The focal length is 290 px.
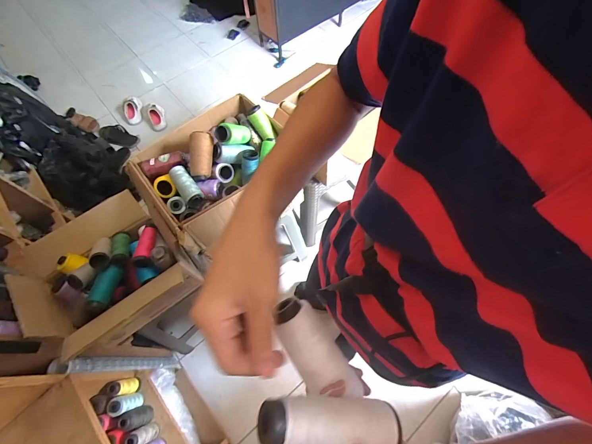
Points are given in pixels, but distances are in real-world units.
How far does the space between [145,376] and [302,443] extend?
927 millimetres

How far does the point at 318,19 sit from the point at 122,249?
2.000 m

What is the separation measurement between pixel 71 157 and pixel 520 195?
165.1cm

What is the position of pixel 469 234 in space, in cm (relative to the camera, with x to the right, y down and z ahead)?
(12.9, 0.9, 21.7)

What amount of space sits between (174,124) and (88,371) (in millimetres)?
1435

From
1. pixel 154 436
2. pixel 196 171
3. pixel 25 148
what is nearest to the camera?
pixel 196 171

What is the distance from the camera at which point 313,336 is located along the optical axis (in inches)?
10.25

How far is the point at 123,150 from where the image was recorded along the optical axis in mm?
1690

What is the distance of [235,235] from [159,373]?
1044 millimetres

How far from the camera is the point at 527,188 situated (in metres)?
0.170

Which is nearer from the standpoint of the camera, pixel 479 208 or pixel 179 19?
pixel 479 208

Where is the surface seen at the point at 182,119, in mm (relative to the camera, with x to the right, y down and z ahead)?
(-705, -640, 1815)

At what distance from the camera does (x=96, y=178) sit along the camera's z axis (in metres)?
1.350

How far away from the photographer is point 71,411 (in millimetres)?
595

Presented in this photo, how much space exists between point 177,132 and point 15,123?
0.932 meters

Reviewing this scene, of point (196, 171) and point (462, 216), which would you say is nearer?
point (462, 216)

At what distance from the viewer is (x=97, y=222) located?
0.780 metres

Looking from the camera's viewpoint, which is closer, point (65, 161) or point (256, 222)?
point (256, 222)

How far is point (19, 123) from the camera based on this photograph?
120.5 centimetres

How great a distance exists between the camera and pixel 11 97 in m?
1.199

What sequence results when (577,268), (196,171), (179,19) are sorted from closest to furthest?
(577,268) < (196,171) < (179,19)

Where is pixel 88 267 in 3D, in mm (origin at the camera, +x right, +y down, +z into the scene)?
(-487, 106, 682)

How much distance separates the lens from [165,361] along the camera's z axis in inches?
44.55
